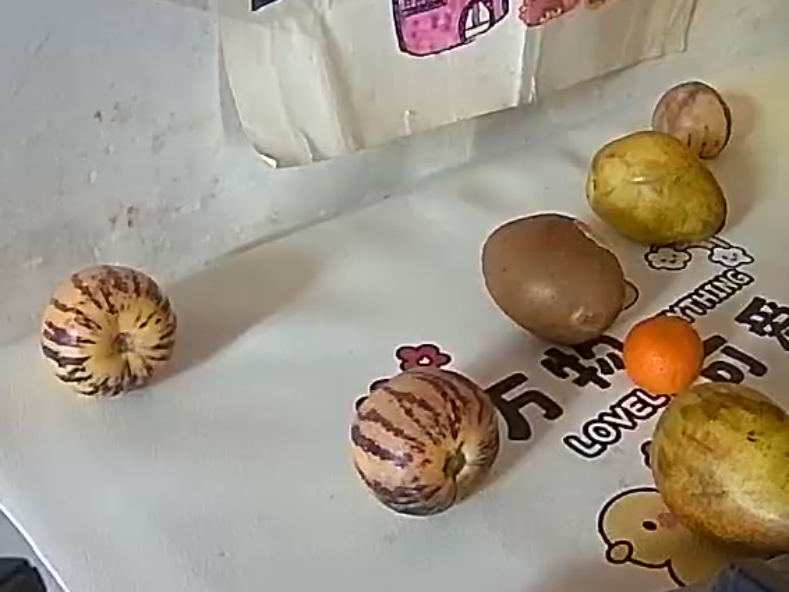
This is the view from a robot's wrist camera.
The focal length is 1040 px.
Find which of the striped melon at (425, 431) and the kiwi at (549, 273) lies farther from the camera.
kiwi
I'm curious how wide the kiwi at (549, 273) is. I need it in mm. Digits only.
62
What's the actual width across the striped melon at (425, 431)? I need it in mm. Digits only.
51
